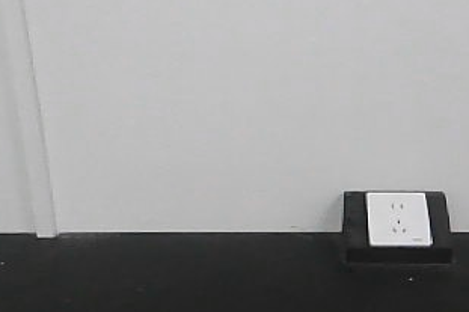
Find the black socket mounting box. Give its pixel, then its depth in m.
(382, 226), 1.027 m
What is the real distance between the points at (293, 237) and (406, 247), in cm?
17.3
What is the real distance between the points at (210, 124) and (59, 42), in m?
0.226
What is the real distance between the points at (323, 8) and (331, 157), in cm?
21.0
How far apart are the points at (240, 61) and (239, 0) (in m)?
0.080
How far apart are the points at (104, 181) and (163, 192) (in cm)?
8.5
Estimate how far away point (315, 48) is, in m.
0.989
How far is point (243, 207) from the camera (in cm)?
109.2
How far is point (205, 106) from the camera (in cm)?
102.5
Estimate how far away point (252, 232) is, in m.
1.105
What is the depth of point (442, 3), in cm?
96.9
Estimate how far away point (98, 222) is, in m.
1.095
